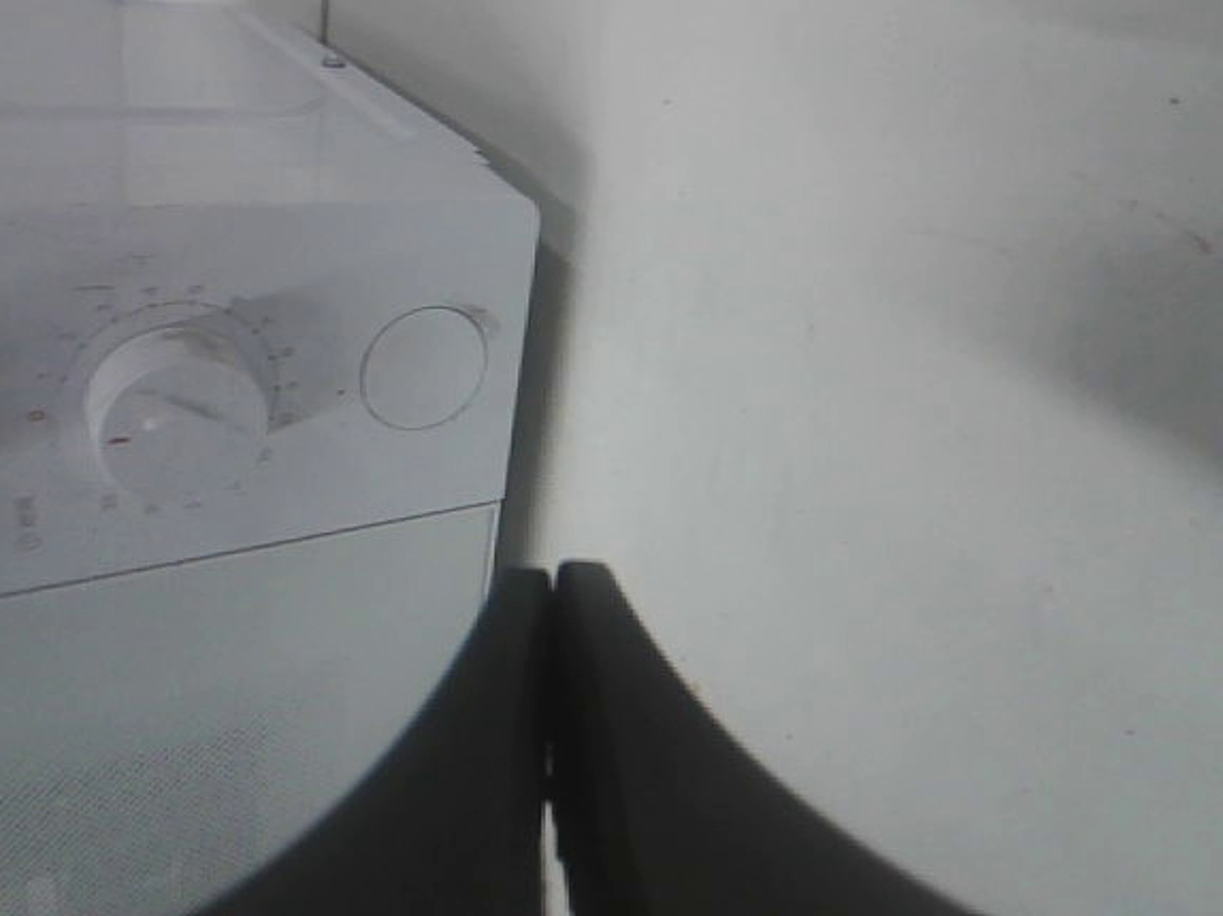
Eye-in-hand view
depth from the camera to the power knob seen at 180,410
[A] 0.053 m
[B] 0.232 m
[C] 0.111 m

B

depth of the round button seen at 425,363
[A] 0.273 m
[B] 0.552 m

A

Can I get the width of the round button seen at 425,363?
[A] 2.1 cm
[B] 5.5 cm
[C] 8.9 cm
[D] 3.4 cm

D

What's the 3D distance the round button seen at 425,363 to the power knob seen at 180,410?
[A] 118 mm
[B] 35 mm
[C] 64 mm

C

